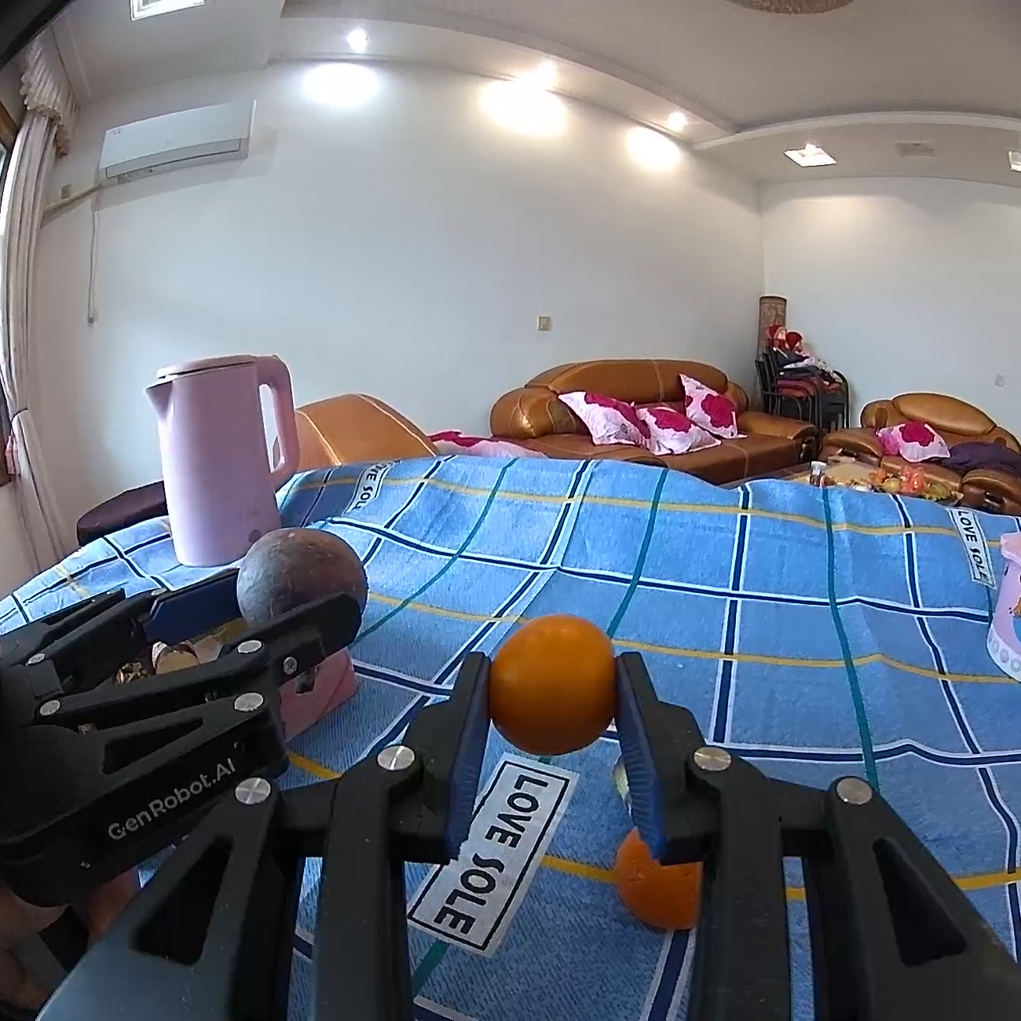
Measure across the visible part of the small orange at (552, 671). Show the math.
Real span ≈ 3.5 cm
Opposite edges: (552, 615), (552, 755)
Apparent span = 755 − 615 = 140 px
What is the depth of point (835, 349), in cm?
341.0
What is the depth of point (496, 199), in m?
2.260
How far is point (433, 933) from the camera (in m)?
0.126
